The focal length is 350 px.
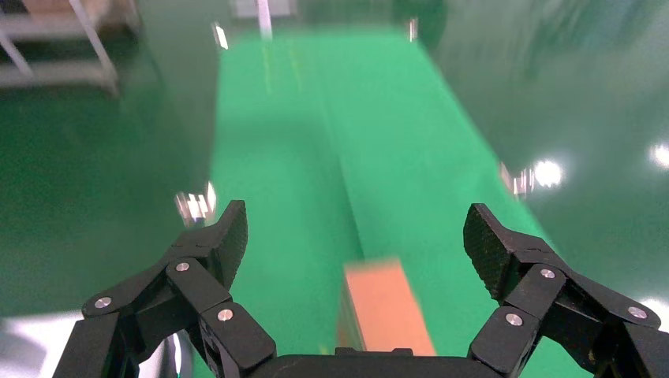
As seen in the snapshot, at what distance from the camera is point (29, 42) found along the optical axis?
6.861ft

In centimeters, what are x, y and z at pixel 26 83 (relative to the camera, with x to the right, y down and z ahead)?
(-174.0, -61.3, 191.2)

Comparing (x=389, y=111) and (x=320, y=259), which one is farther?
(x=389, y=111)

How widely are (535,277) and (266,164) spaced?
25.48 inches

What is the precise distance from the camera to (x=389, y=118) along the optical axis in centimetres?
77.8

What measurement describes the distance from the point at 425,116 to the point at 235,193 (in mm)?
446

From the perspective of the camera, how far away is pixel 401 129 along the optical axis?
0.756 m

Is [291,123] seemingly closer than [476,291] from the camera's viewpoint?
No

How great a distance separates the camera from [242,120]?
2.609 ft

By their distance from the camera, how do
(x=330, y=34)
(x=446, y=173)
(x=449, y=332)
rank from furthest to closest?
(x=330, y=34)
(x=446, y=173)
(x=449, y=332)

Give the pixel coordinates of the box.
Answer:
(383, 307)

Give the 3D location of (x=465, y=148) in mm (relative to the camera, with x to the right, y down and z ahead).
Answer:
(268, -93, 713)

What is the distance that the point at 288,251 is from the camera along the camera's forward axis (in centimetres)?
58.2

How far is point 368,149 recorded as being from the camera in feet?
2.378

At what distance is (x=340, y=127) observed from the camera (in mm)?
768

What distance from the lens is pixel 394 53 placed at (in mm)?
933

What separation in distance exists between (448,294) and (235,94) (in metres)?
0.674

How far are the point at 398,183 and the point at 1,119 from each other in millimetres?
2129
